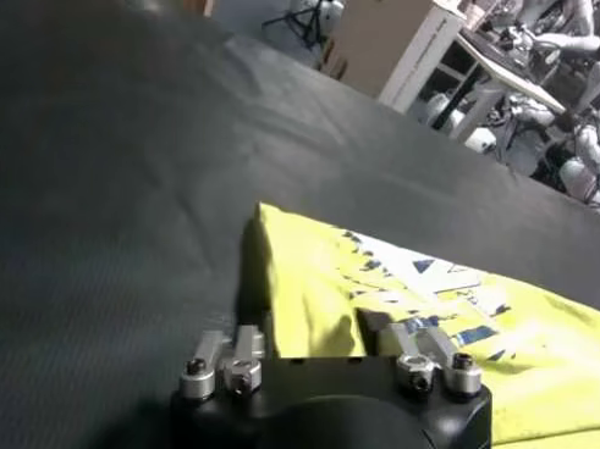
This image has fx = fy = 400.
Which of the two, the spot at (67, 297) or the spot at (216, 167), is further from the camera? Answer: The spot at (216, 167) lies farther out.
Check whether the distance from the camera to the spot at (64, 220) is below 8.1 cm. Answer: No.
Could you estimate how far the spot at (87, 352) is from the camera? Answer: Somewhere near 16.4 cm.
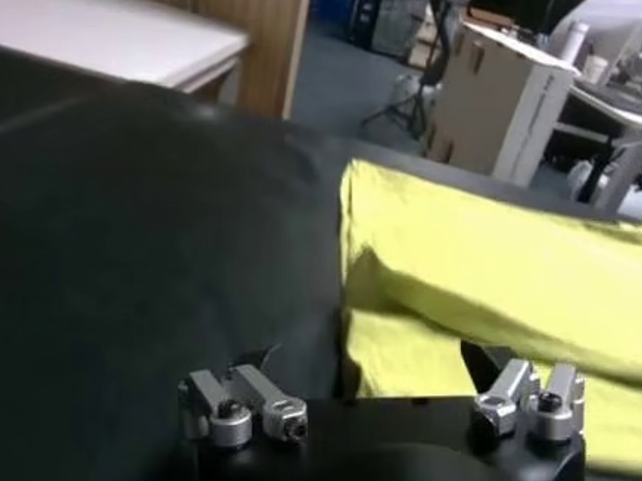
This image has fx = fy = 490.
Which of the two, the spot at (259, 0) or the spot at (209, 222), is further from the camera? Answer: The spot at (259, 0) lies farther out.
Check whether the distance from the camera to the spot at (28, 158) is below 30 cm. Answer: No.
Could you estimate how far the spot at (533, 283) is from the camera? Answer: Somewhere near 38.5 cm.
